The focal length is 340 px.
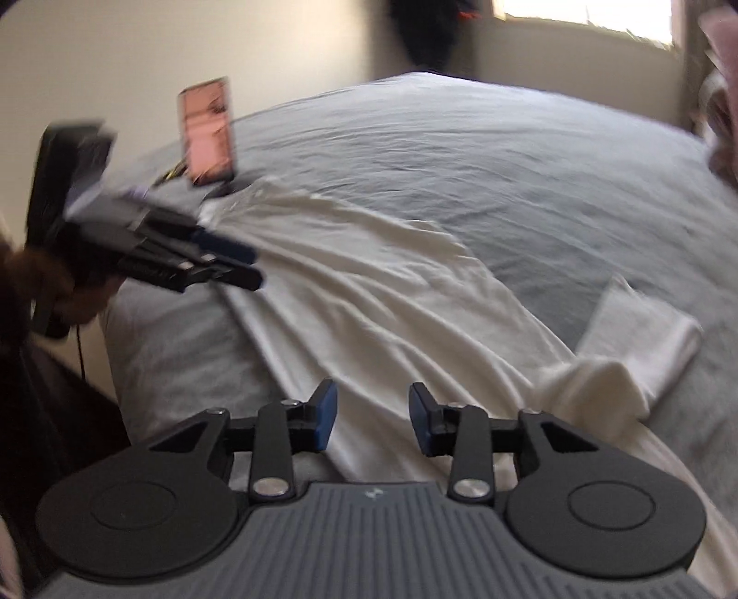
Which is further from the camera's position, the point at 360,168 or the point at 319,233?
the point at 360,168

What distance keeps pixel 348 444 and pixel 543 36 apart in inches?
107.40

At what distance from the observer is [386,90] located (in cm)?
125.0

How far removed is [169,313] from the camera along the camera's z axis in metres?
0.278

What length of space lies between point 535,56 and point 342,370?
8.761ft

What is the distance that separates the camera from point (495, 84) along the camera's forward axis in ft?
6.942

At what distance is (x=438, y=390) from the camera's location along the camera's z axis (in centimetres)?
18.8

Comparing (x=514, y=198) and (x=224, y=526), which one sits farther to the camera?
(x=514, y=198)

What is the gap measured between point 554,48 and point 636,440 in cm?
264.6

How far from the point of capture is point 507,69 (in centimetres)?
197.1

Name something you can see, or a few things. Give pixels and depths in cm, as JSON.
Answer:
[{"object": "folded white cloth", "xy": [641, 323], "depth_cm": 20.2}, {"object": "pink screen", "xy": [207, 133], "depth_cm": 41.0}]

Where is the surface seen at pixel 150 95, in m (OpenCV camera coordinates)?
(-1.109, -1.059, 1.206)

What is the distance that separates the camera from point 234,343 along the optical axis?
240mm

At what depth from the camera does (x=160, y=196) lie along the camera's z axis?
1.905 feet

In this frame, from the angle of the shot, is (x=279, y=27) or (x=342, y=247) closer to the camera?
(x=342, y=247)

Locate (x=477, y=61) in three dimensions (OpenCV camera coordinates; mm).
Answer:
(823, -1907, 2087)

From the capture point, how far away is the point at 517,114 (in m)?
0.751

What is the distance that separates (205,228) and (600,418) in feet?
0.988
